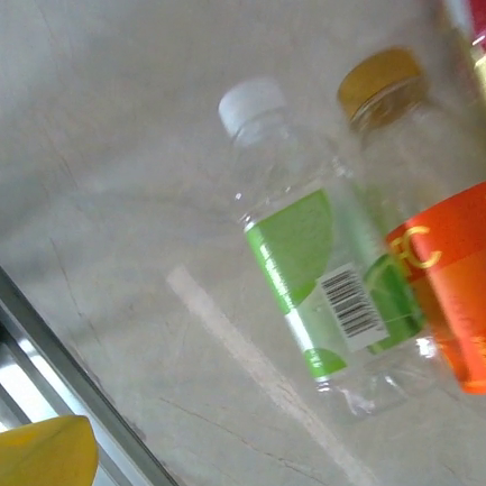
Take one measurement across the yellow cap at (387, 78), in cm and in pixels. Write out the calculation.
True span ≈ 3.8 cm
Edges: (338, 97), (420, 67)
Span in the image = sqrt((420 - 338)^2 + (97 - 67)^2) = 87 px
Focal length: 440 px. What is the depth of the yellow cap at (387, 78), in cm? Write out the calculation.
Distance from the camera = focal length * true span / span in the image = 440 * 3.8 / 87 = 19.2 cm
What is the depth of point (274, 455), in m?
0.250
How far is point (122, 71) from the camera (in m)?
0.266
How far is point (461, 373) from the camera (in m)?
0.180
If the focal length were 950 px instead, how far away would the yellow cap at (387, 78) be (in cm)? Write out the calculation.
Distance from the camera = focal length * true span / span in the image = 950 * 3.8 / 87 = 41.5 cm
